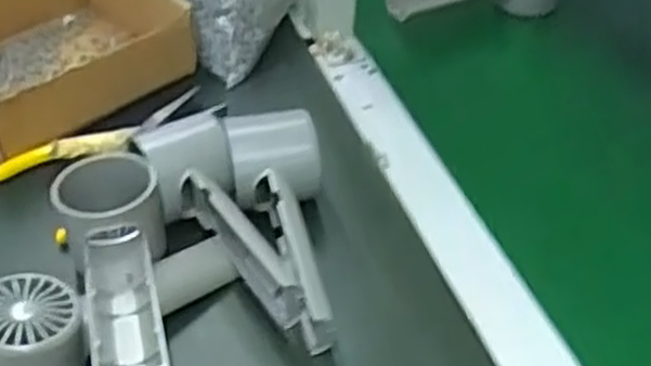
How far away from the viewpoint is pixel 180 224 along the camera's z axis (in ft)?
1.677

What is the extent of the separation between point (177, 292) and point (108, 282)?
0.041 meters

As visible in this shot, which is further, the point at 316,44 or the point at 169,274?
the point at 316,44

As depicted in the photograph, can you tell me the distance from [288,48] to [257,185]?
181 millimetres

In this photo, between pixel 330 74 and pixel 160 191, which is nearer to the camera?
pixel 160 191

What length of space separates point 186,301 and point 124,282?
1.65 inches

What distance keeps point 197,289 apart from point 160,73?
20.4cm

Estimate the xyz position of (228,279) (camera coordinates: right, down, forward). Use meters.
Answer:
(-0.056, 0.055, 0.489)

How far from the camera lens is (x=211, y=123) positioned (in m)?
0.522

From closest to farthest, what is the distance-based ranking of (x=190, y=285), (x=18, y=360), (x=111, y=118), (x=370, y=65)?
(x=18, y=360) → (x=190, y=285) → (x=111, y=118) → (x=370, y=65)

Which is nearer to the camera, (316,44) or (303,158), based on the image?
(303,158)

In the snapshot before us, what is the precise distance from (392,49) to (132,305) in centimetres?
35.7

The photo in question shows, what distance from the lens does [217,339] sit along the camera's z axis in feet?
1.548

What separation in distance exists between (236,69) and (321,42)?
7.3 centimetres

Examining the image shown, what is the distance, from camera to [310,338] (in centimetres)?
45.3

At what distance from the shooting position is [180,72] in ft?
2.091

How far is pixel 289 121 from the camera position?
524 mm

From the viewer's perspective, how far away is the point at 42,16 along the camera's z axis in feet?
2.273

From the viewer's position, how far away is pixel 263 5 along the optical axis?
663mm

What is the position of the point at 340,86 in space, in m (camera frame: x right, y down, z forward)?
(0.010, -0.072, 0.648)

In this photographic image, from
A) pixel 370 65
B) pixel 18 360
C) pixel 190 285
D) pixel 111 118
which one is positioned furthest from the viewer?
pixel 370 65

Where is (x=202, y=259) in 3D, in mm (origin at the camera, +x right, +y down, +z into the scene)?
(-71, 44, 492)

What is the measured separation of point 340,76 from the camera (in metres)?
0.650
